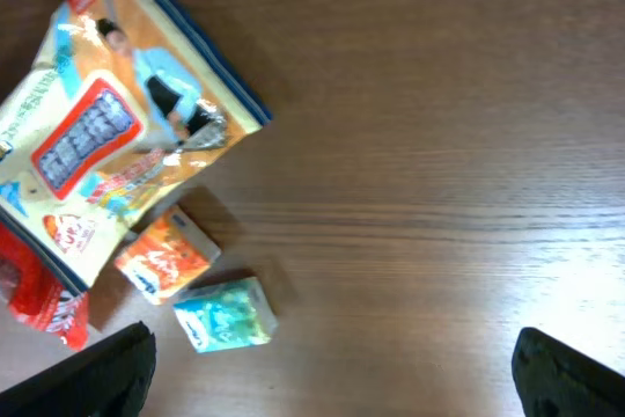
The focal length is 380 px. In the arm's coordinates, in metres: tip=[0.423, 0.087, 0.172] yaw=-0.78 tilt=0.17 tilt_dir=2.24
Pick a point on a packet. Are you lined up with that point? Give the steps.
Packet: pixel (131, 105)
Going straight down, the gripper lands at: (377, 157)
Offset right in the picture ≈ -0.163 m
Offset up in the picture ≈ 0.033 m
Picture right, in the arm's axes = (cos(yaw), sin(yaw)) = (cos(-0.78), sin(-0.78)) = (0.711, -0.703)
Picture up, in the arm's axes = (-sin(yaw), cos(yaw)) = (0.703, 0.711)
Move = offset right · picture right + offset up · picture up = -0.163 · (0.711, -0.703) + 0.033 · (0.703, 0.711) = (-0.093, 0.138) m
Goal = tip + move = (0.423, 0.087) + (-0.093, 0.138) = (0.330, 0.225) m
Length of the move = √((-0.093)² + 0.138²) = 0.166 m
Lined up (within 0.02 m)? 0.166 ≥ 0.02, so no
